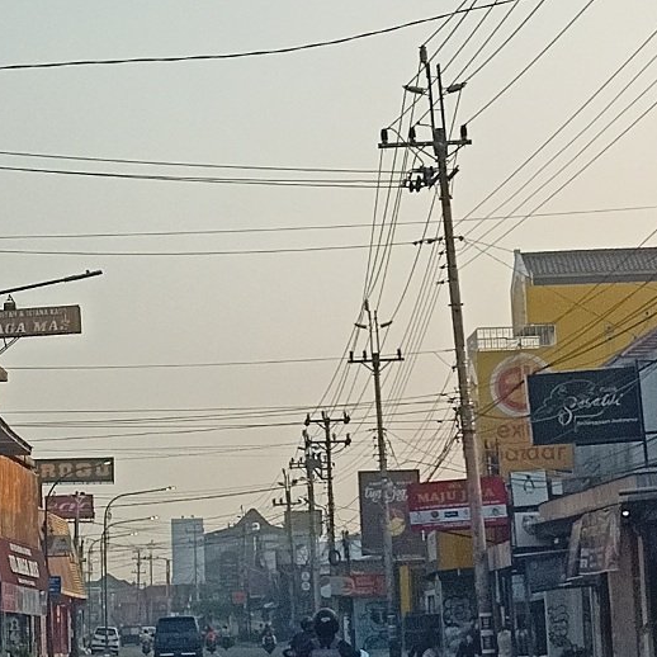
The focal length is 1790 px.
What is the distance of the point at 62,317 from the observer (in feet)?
223

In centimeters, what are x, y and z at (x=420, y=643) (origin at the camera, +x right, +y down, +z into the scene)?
(342, 1174, 6643)

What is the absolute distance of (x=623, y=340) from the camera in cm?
6565

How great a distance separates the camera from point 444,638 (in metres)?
65.5

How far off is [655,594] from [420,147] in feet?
39.7

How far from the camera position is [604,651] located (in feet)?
151

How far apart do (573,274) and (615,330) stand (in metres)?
7.86

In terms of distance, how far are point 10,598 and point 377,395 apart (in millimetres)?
16917

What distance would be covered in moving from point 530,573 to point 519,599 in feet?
21.1

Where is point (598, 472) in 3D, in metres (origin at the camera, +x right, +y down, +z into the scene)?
(7.90, 4.22, 52.57)

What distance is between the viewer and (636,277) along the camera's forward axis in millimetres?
69934

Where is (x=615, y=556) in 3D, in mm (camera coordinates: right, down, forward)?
(6444, 5113, 40215)

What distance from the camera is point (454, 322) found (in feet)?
134

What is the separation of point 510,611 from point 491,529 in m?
6.43

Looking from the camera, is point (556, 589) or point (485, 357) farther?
point (485, 357)

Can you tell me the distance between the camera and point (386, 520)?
2474 inches

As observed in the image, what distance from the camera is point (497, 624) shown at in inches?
1607

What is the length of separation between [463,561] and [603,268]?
41.7 feet

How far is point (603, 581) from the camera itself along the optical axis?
4552 centimetres
